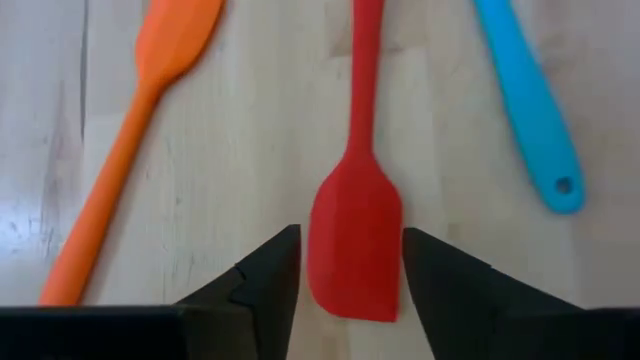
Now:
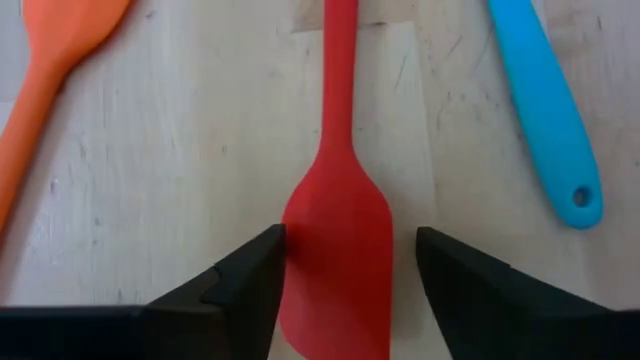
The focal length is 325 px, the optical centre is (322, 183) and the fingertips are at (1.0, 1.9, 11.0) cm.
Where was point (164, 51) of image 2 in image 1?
[231, 73]
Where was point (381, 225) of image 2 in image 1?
[393, 209]
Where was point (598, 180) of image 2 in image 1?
[579, 173]
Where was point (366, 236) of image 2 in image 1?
[379, 222]
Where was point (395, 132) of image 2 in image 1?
[408, 137]
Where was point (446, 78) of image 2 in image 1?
[451, 92]
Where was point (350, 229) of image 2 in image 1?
[366, 216]
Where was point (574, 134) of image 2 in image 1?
[556, 136]
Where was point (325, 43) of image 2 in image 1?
[353, 64]
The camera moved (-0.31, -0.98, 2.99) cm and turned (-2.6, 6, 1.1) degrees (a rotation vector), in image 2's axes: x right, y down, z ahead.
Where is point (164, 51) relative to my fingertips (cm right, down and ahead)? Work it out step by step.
Match in image 1: (231, 73)
Lens distortion: small
With the camera's turn undone = (231, 73) rotated by (2.6, -6, -1.1) degrees = (189, 54)
Disparity in x = 189 − 164 = 25 px
Pixels from centre = 189 − 322 = -133 px
Depth = (focal length × move right − pixels from centre × move ahead) / disparity = (325 × (-0.31) − (-133) × 2.99) / 25 = (-100.75 − (-397.67)) / 25 = 296.92 / 25 = 11.9 cm
Right of the camera = (x − centre x) × depth / focal length = (164 − 322) × 11.9 / 325 = -5.8 cm
Down from the camera = (y − centre y) × depth / focal length = (51 − 183) × 11.9 / 325 = -4.8 cm
Offset = (right, down, depth) − fingertips = (-5.8, -4.8, 11.9) − (1.0, 1.9, 11.0) = (-6.8, -6.7, 0.9) cm
Between the fingers? no
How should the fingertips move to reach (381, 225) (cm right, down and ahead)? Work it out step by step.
Match in image 1: (393, 209)
Lens distortion: small
With the camera's turn undone = (393, 209) rotated by (2.6, -6, -1.1) degrees = (358, 193)
Disparity in y = 193 − 225 = -32 px
Pixels from centre = 193 − 183 = 10 px
Depth = (focal length × move down − pixels from centre × move ahead) / disparity = (325 × (-0.98) − 10 × 2.99) / (-32) = (-318.5 − 29.9) / (-32) = -348.4 / (-32) = 10.9 cm
Right of the camera = (x − centre x) × depth / focal length = (381 − 322) × 10.9 / 325 = 2.0 cm
Down from the camera = (y − centre y) × depth / focal length = (225 − 183) × 10.9 / 325 = 1.4 cm
Offset = (right, down, depth) − fingertips = (2.0, 1.4, 10.9) − (1.0, 1.9, 11.0) = (1.0, -0.5, -0.1) cm
Between the fingers? yes
